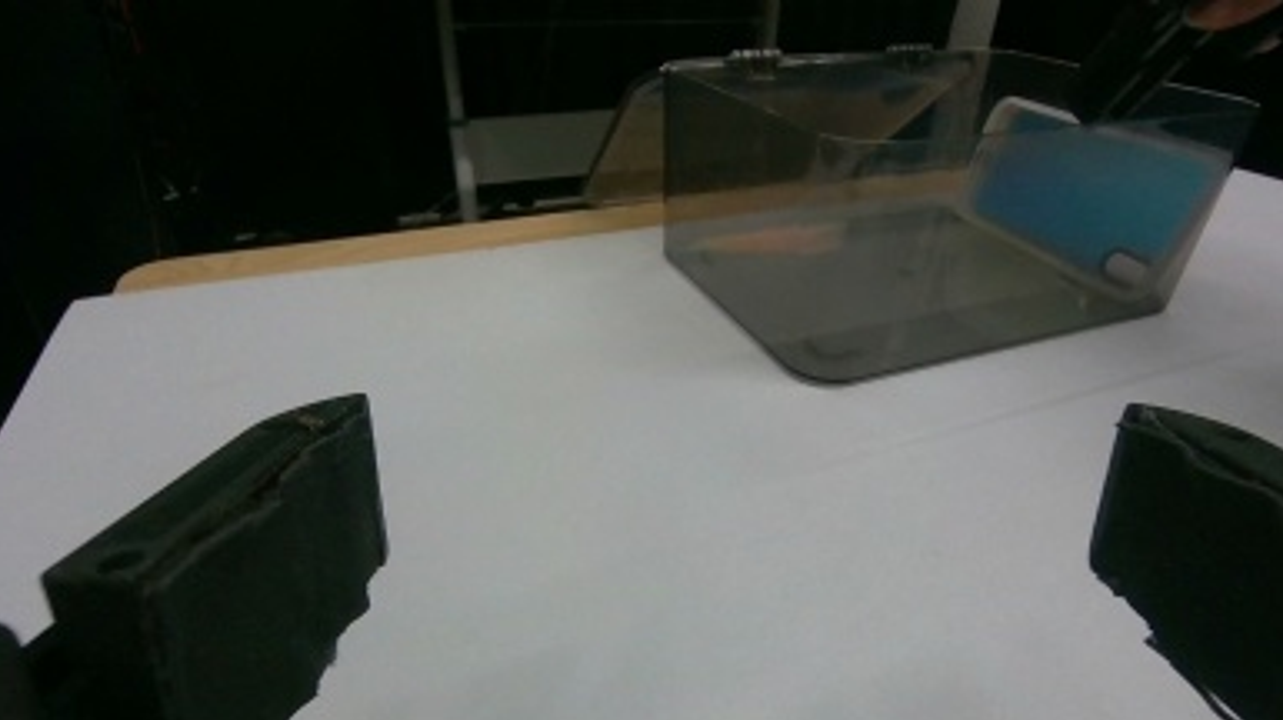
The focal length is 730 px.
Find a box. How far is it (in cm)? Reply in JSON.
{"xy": [911, 225], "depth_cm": 26.6}
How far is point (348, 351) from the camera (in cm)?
31.4
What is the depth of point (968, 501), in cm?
24.3
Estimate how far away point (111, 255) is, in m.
1.05
